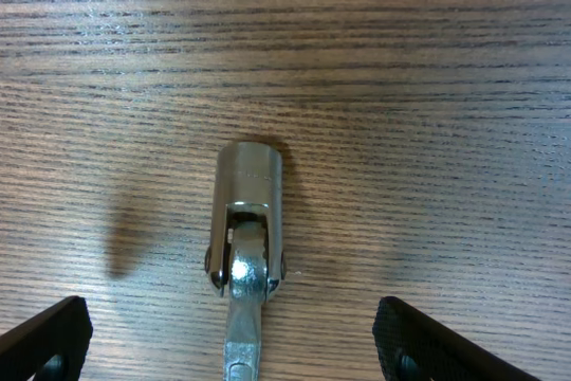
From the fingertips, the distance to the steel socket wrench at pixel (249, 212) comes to 36mm.
